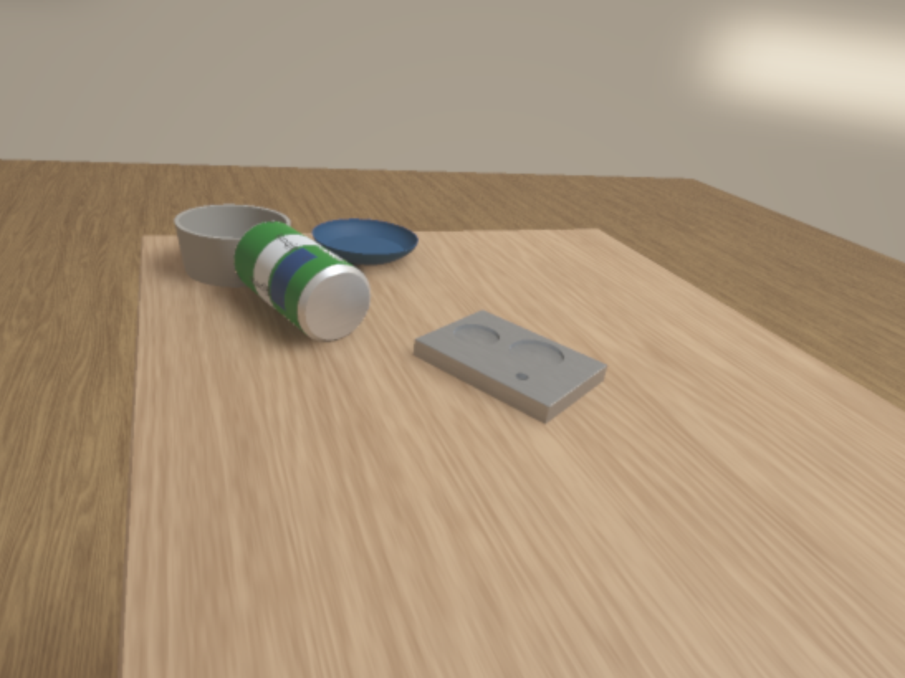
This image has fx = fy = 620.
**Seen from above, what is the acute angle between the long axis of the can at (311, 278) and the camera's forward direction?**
44°

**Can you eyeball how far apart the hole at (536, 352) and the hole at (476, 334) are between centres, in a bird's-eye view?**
53 mm

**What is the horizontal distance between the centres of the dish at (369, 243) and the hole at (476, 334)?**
233 mm

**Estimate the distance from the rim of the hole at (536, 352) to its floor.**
4 mm

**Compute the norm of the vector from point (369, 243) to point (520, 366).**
304 mm

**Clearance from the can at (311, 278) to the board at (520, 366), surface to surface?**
49 mm

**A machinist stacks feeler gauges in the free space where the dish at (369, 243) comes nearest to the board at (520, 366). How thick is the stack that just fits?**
137 mm

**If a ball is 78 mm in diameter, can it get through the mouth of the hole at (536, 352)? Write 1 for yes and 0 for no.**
0

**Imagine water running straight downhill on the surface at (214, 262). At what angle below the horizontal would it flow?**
84°

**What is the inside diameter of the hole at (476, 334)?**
39 mm

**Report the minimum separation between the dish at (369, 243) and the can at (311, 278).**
54 mm

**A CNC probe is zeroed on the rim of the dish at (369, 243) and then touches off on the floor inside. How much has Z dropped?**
16 mm

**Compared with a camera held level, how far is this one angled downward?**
28°

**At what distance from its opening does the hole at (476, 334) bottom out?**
4 mm

